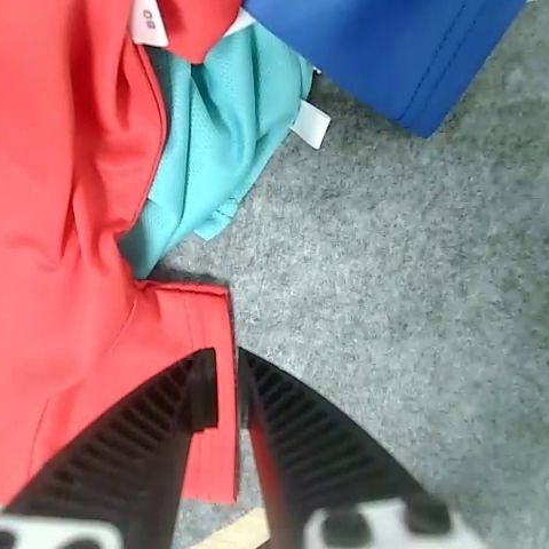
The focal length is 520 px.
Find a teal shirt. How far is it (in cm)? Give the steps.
Pixel: (224, 127)
Opposite edges: (203, 239), (239, 24)
Span in the image = sqrt((239 - 203)**2 + (239 - 24)**2) = 218 px
Actual span ~ 7.4 cm
Distance = focal length * actual span / span in the image = 520 * 7.4 / 218 = 17.7 cm
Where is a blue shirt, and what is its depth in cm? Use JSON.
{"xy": [397, 45], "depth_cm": 16.7}
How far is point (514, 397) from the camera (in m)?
0.228
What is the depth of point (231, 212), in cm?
19.0
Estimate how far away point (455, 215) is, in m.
0.202
